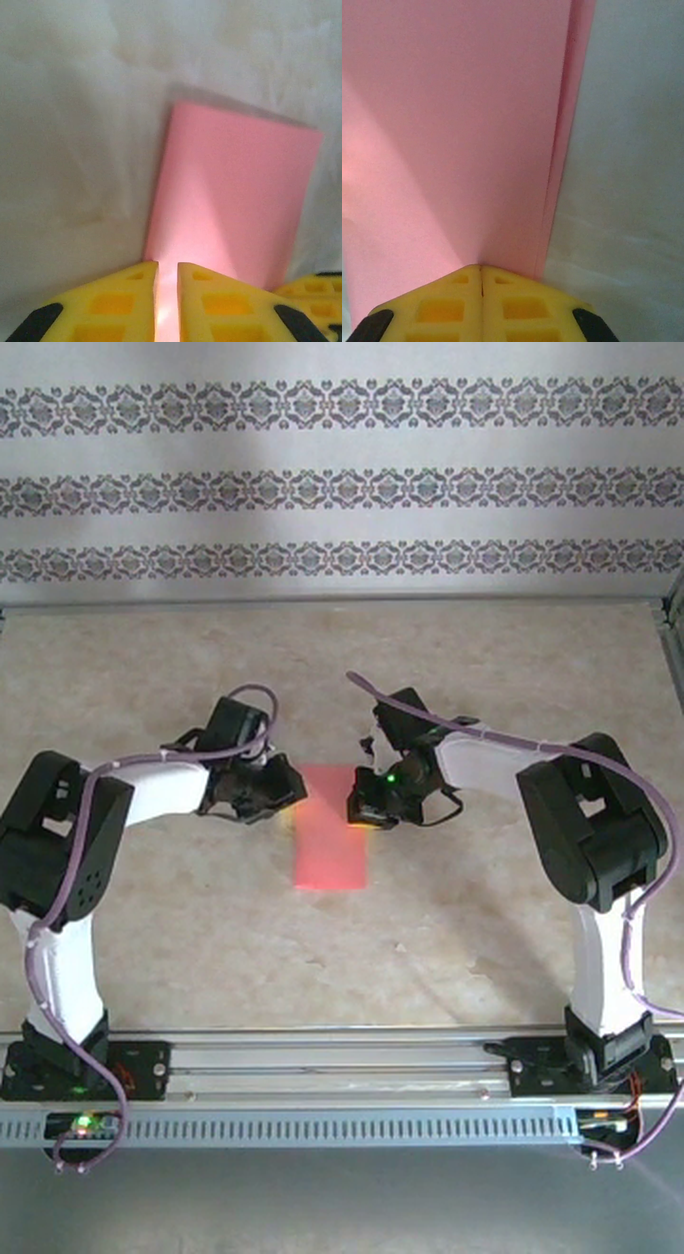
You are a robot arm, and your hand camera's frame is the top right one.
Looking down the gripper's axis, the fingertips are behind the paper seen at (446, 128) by 7 mm.
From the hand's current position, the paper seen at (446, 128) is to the left.
